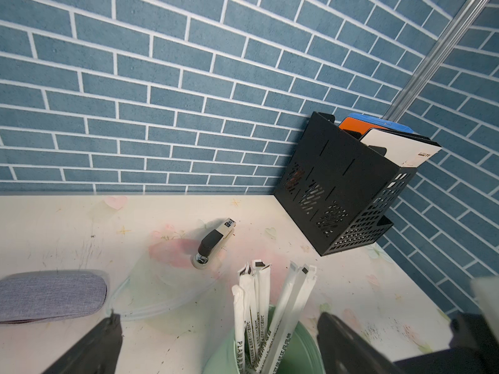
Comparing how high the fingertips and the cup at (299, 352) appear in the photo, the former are higher.
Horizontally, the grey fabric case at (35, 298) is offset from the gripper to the left.
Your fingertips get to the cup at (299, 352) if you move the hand 9 centimetres right, 17 centimetres down and 8 centimetres forward.
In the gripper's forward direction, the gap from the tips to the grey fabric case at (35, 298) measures 15 centimetres.
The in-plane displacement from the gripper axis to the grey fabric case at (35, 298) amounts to 27 centimetres left and 17 centimetres down.
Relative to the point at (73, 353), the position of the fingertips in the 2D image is higher.
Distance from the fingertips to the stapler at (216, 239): 34 centimetres.
